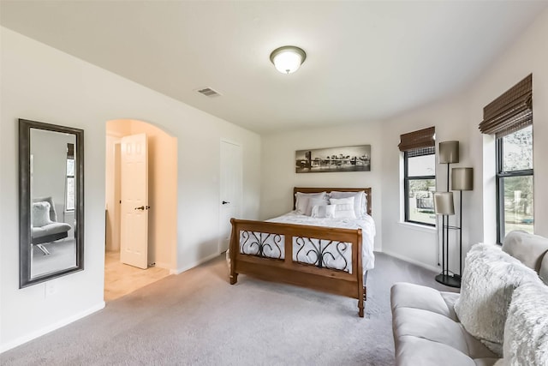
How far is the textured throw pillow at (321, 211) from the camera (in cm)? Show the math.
Edge pixels: (311, 212), (334, 212)
Physical span ≈ 40.1 cm
Apparent span = 334 − 311 = 23 px
Focal length ≈ 230 px
Distance from the camera = focal length × physical span / apparent span = 230 × 40.1 / 23 = 401.0 cm
